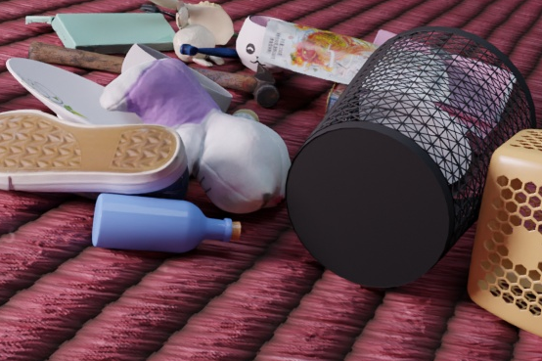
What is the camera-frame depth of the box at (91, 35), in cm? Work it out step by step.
Edges: (26, 23), (170, 24)
Actual span across the line of sight ≈ 21.2 cm
Apparent span = √((170 - 26)² + (24 - 23)²) = 144 px
Focal length ≈ 900 px
Depth = focal length × actual span / apparent span = 900 × 21.2 / 144 = 132.5 cm
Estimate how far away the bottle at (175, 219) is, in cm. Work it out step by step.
Edges: (92, 219), (240, 233)
Actual span across the line of sight ≈ 13.5 cm
Apparent span = √((240 - 92)² + (233 - 219)²) = 149 px
Depth = focal length × actual span / apparent span = 900 × 13.5 / 149 = 81.5 cm
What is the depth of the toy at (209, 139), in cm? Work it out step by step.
Edges: (129, 68), (280, 201)
Actual span across the line of sight ≈ 20.8 cm
Apparent span = √((280 - 129)² + (201 - 68)²) = 201 px
Depth = focal length × actual span / apparent span = 900 × 20.8 / 201 = 93.1 cm
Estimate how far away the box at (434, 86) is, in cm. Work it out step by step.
Edges: (357, 105), (533, 106)
Actual span across the line of sight ≈ 26.3 cm
Apparent span = √((533 - 357)² + (106 - 105)²) = 176 px
Depth = focal length × actual span / apparent span = 900 × 26.3 / 176 = 134.5 cm
